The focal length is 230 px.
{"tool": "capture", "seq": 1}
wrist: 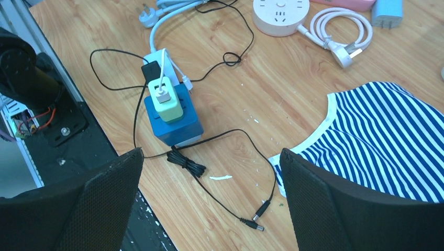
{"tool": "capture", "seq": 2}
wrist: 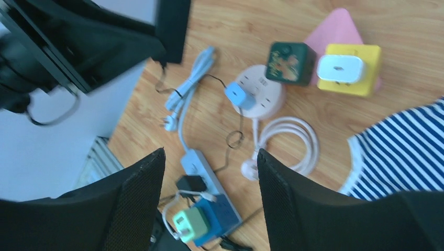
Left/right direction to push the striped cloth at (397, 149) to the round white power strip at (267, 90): left.
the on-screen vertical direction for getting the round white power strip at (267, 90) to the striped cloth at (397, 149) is down
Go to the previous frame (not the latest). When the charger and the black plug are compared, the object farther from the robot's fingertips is the charger.
